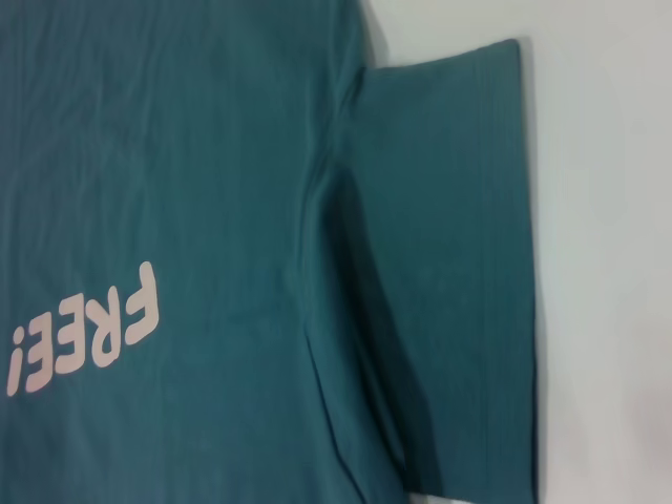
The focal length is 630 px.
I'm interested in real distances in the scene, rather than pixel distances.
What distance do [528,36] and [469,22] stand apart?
3.2 cm

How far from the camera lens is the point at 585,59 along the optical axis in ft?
0.84

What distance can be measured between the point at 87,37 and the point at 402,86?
0.32m

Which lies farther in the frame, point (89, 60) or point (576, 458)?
point (89, 60)

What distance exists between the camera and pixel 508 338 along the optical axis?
0.829ft

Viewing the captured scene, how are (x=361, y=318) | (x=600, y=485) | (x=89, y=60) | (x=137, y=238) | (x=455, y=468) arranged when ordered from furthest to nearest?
(x=89, y=60) > (x=137, y=238) > (x=361, y=318) > (x=455, y=468) > (x=600, y=485)

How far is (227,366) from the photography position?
0.34m

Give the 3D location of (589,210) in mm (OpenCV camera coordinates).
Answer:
(94, -16, 243)

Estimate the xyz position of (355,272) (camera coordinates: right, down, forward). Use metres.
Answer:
(0.006, 0.009, 0.301)

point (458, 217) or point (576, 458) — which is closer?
point (576, 458)

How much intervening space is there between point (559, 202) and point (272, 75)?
0.621ft

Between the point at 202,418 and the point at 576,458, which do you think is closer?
the point at 576,458

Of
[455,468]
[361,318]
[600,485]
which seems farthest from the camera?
[361,318]

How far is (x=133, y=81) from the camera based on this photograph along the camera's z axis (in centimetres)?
45.4

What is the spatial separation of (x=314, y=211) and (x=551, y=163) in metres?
0.11

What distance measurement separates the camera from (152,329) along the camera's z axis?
1.273 ft

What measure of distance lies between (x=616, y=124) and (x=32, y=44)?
1.687ft

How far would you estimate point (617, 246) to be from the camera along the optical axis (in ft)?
0.77

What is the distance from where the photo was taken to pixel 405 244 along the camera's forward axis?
0.29 meters

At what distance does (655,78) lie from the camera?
0.24 m

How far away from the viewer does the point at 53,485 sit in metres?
0.42

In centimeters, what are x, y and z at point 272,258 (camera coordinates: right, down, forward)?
(-3.7, 0.3, 33.8)

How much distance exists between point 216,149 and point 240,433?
0.546ft
